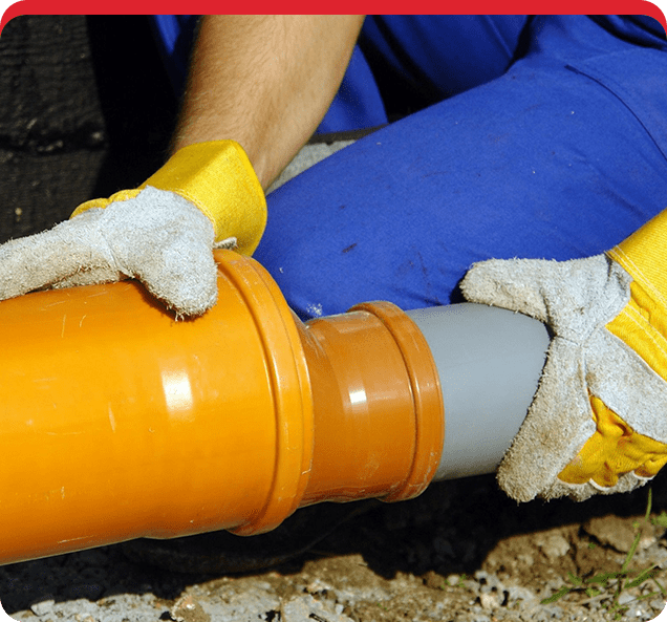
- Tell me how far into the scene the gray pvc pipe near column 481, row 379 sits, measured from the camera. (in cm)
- approx. 68.8 centimeters
